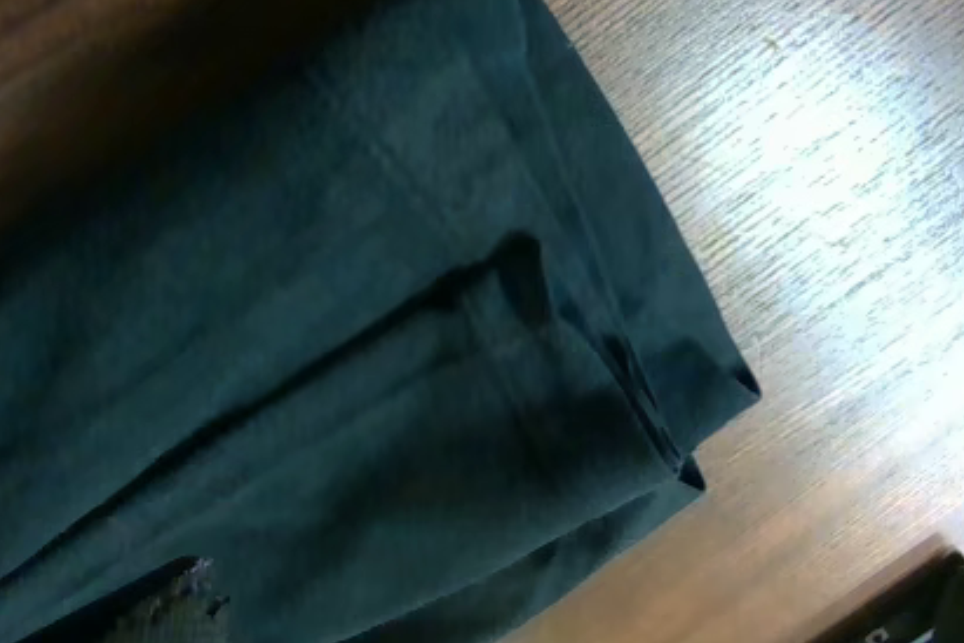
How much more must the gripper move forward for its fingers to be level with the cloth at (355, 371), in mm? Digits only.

79

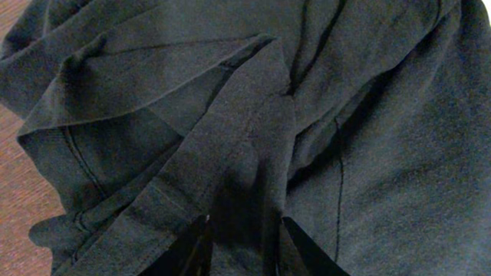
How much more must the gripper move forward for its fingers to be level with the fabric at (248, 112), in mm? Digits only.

35

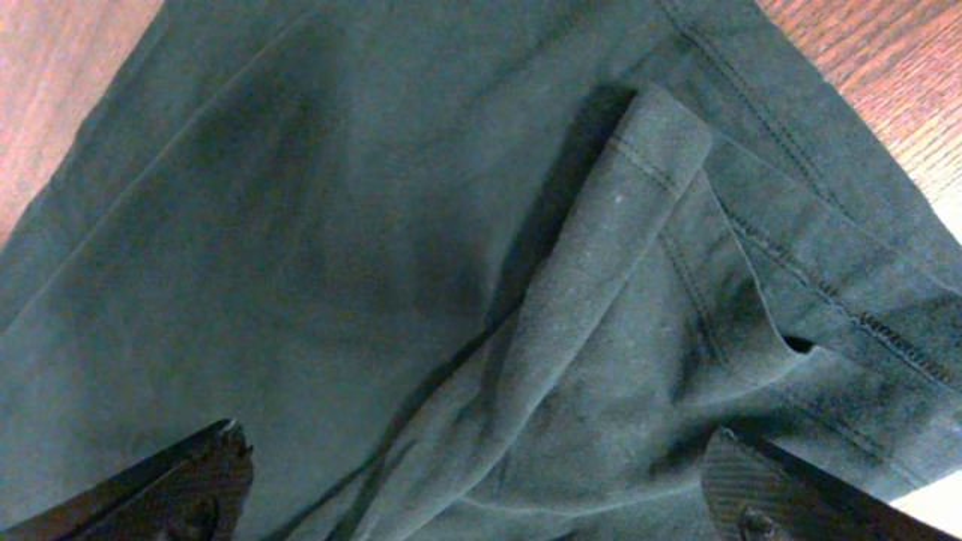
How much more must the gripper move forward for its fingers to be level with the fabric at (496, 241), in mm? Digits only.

127

